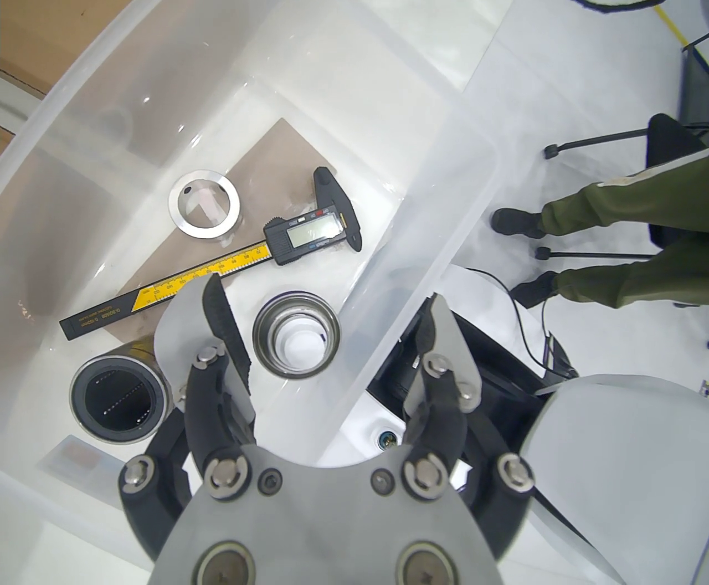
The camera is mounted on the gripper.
1. In terms of depth, which comes first from the camera: the larger black-bored cylinder seen at [120, 399] or the spot at pixel [343, 68]?
[1] the larger black-bored cylinder seen at [120, 399]
[2] the spot at pixel [343, 68]
1
2. How far is the spot at pixel [575, 338] from me, looking through this camera?
[1] 1.195 m
[2] 0.811 m
1
3. Looking at this photo, what's the depth of the spot at pixel [238, 54]?
[1] 0.328 m
[2] 0.556 m
[3] 0.194 m
3
4. Tell me if the spot at pixel [605, 127] is beyond 0.7 m from the camera.
[1] No
[2] Yes
2
